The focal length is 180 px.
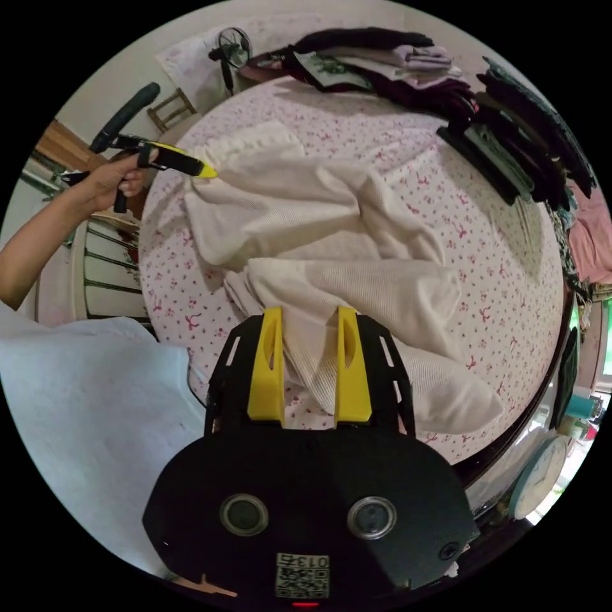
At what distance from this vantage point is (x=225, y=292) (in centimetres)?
20.4

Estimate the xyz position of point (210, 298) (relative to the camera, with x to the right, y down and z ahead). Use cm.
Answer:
(-12.2, -1.6, 20.6)

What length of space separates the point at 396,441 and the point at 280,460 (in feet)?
0.122

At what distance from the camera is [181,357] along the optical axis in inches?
7.78

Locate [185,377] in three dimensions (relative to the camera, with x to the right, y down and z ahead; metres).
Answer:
(-0.163, 0.088, 0.196)

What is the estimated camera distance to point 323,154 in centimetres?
21.0

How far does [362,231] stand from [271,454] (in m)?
0.210

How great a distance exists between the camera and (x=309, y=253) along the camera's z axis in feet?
0.625

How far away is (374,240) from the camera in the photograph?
0.184 meters

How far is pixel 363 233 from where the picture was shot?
18.7 cm

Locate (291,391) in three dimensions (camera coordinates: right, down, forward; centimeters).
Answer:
(-1.8, 9.2, 19.2)

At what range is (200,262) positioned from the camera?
212 mm

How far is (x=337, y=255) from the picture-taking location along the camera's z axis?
186 millimetres

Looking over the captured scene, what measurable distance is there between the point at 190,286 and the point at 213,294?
0.138 ft

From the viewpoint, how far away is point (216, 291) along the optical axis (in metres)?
0.205
